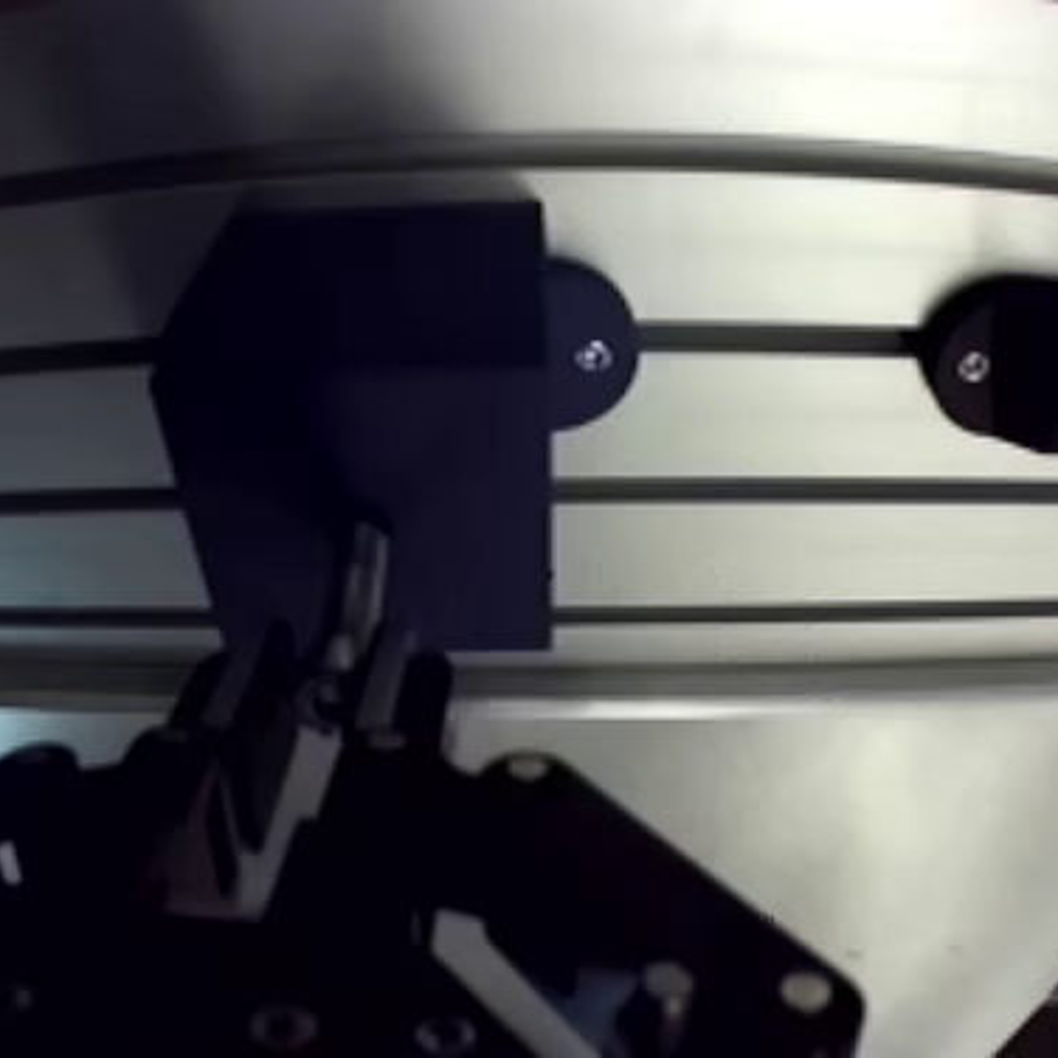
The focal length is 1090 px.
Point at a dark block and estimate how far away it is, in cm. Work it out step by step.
Position in the image: (353, 350)
Edge pixels: (164, 426), (547, 426)
Apparent size = 547 - 164 = 383 px
Physical size ≈ 7.2 cm
Distance = focal length * physical size / apparent size = 1090 * 7.2 / 383 = 20.5 cm
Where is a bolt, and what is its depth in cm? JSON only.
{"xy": [972, 370], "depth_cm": 25.3}
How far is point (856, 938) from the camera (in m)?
0.459
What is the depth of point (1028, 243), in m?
0.240
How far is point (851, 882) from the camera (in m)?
0.425
